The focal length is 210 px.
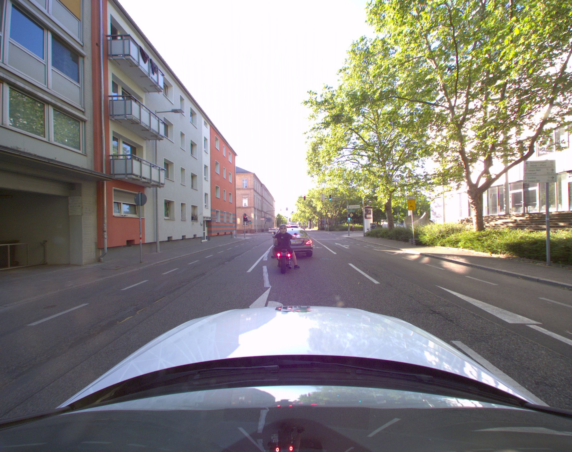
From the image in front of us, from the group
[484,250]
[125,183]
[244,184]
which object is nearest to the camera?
[484,250]

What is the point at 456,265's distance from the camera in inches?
320

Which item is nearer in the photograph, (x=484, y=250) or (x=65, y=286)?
(x=65, y=286)

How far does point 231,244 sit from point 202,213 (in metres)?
3.88

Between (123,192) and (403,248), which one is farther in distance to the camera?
(403,248)

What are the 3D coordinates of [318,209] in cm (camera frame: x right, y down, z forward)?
(802, -425, 5922)

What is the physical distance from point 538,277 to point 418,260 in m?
3.49

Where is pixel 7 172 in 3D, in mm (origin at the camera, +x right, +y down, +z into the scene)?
(-9194, -1670, 6971)

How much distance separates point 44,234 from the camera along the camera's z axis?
9.05 metres

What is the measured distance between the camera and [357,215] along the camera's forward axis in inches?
2504

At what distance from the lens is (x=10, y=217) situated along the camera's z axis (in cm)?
912

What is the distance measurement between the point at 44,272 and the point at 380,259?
1285 cm

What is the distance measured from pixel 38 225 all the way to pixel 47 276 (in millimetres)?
3757

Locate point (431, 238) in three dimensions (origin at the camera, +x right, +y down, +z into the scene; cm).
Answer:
(893, 82, 1350)

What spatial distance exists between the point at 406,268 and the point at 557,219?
14012 millimetres

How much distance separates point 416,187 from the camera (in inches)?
756

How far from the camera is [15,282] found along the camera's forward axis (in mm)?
6392

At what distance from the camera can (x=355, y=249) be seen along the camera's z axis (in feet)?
44.6

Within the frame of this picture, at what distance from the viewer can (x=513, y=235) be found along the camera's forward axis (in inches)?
355

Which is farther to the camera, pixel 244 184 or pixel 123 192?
pixel 244 184

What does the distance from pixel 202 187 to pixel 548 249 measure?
21.9 metres

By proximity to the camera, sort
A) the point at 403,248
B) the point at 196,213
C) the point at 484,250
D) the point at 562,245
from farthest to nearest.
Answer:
the point at 196,213
the point at 403,248
the point at 484,250
the point at 562,245

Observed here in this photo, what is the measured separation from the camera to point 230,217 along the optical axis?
29.9 meters
